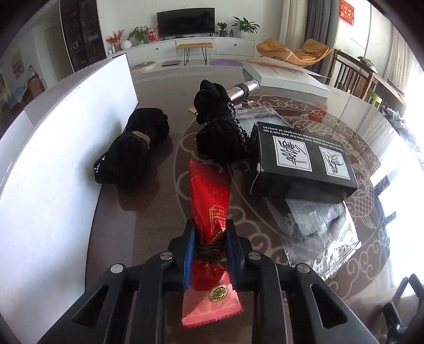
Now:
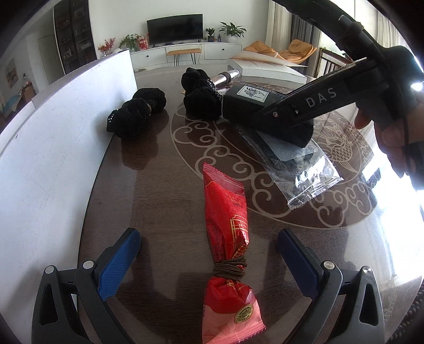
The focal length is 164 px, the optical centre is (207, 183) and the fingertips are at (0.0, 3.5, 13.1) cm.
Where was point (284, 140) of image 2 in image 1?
[311, 201]
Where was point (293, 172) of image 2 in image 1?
[313, 249]
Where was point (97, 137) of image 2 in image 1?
[86, 186]
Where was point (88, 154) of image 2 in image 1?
[75, 210]
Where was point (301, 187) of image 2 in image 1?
[318, 270]
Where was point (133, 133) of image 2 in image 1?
[127, 183]
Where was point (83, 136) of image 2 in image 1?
[66, 189]
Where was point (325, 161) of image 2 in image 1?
[348, 225]
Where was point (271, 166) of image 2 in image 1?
[289, 238]
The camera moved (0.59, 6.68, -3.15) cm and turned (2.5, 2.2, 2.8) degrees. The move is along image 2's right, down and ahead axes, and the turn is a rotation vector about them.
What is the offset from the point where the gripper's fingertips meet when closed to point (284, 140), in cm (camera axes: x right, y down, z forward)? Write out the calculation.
In image 1: (311, 201)
Lens distortion: too large to triangulate
Estimated depth ~ 16.1 cm
Right of the camera ~ 8.4 cm
Down from the camera ~ -4.7 cm
Offset = (right, down, depth) - fingertips = (8.4, -4.7, 16.1) - (0.0, 3.5, 13.1) = (8.4, -8.2, 3.0) cm
Would closing now pinch that exact spot? no
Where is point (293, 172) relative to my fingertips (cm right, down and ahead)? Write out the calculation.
In image 1: (313, 249)
Lens distortion: too large to triangulate
Estimated depth ~ 14.2 cm
Right of the camera ~ 8.3 cm
Down from the camera ~ -1.0 cm
Offset = (right, down, depth) - fingertips = (8.3, -1.0, 14.2) - (0.0, 3.5, 13.1) = (8.3, -4.5, 1.1) cm
Would closing now pinch that exact spot? no
